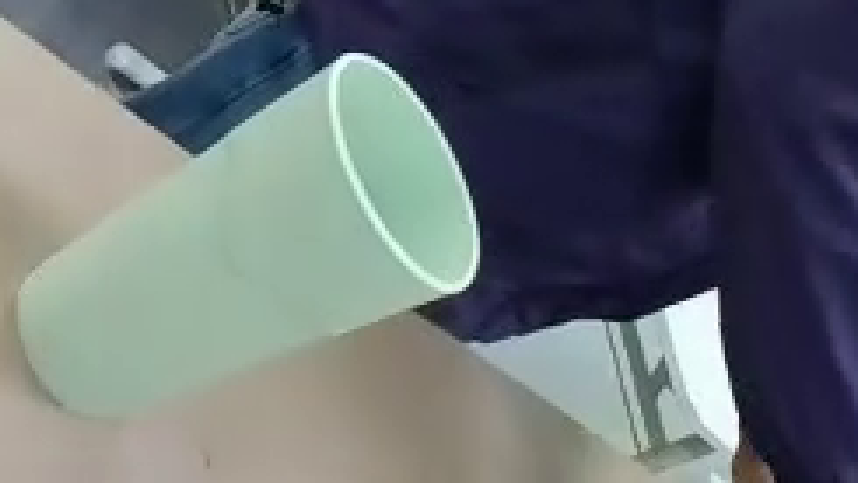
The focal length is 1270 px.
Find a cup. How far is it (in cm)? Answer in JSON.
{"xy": [243, 292], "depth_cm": 41.6}
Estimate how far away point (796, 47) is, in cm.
59.4
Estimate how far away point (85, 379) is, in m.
0.457
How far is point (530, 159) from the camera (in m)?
0.788
